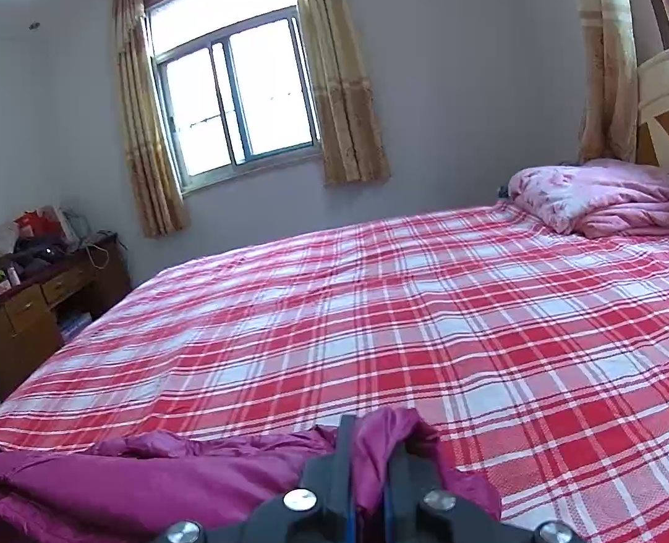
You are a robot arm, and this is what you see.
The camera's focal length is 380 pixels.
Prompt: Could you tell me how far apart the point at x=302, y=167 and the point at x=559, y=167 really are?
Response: 59.9 inches

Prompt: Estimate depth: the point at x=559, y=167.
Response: 38.8 inches

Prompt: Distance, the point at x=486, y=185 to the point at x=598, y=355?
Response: 74.8 inches

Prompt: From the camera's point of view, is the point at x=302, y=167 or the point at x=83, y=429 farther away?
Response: The point at x=302, y=167

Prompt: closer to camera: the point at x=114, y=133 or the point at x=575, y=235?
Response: The point at x=575, y=235

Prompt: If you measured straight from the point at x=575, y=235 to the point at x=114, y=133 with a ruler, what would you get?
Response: 106.7 inches

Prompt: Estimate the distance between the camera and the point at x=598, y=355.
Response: 14.4 inches

